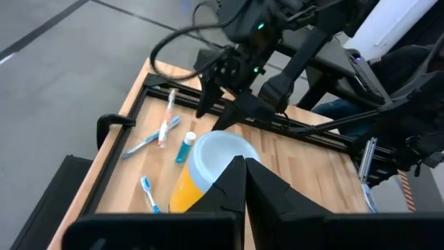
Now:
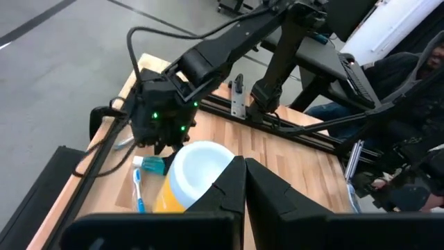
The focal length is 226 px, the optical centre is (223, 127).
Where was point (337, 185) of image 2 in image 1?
[351, 185]
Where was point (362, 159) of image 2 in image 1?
[376, 157]
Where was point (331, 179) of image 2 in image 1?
[344, 178]
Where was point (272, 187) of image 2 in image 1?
on the gripper
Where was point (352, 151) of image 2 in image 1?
[365, 149]
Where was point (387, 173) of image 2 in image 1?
[402, 171]
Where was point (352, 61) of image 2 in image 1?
[358, 56]
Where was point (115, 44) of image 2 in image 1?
[118, 51]
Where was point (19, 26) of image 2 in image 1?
[23, 37]
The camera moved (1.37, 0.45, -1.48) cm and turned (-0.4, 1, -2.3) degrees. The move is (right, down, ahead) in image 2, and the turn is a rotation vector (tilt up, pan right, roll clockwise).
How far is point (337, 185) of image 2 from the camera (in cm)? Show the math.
Same point in image 1: (351, 185)
Lens distortion: small
With the camera's turn undone = (351, 185) rotated by (0.4, -1, 2.3) degrees = (343, 188)
Shift in x = 343 - 337 = 6 px, too small to triangulate
Depth by eye ~ 72.2 cm
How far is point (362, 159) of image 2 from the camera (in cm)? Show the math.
Same point in image 1: (376, 157)
Lens distortion: small
With the camera's turn undone = (376, 157) rotated by (0.4, -1, 2.3) degrees = (369, 161)
Shift in x = 369 - 362 = 7 px, too small to triangulate
Depth by eye ~ 85.3 cm
